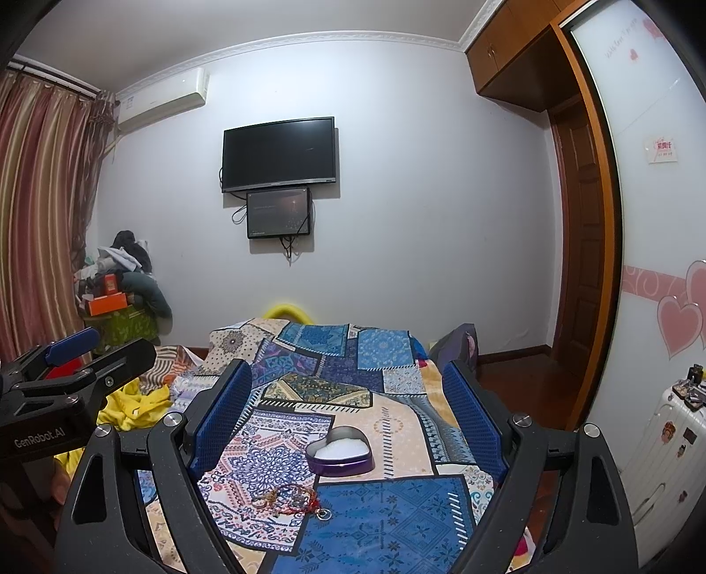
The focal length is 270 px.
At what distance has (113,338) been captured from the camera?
127.2 cm

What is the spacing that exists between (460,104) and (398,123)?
531 millimetres

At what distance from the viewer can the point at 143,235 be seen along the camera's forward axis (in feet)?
5.31

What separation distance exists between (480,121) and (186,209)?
7.146ft

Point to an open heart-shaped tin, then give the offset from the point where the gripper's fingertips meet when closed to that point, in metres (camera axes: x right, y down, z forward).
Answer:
(338, 450), offset (-0.009, 0.211, 0.246)

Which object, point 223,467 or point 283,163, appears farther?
point 283,163

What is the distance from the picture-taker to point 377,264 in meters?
1.68

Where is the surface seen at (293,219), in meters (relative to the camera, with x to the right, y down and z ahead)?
(-0.297, -0.427, 1.557)

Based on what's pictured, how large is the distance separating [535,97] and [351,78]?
1.39m

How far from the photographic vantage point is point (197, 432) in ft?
0.23

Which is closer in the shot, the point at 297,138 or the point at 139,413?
the point at 139,413

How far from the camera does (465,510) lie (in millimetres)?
231

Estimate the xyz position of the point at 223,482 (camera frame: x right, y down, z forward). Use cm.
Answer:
(-16.9, 26.9, 28.9)

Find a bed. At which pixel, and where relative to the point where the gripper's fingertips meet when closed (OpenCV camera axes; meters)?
[397, 522], offset (0.061, 0.231, 0.099)

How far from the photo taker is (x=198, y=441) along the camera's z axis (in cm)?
6.7

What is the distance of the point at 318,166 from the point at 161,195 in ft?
3.87

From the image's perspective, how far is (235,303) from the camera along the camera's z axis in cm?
172.3

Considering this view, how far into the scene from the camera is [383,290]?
5.629 feet
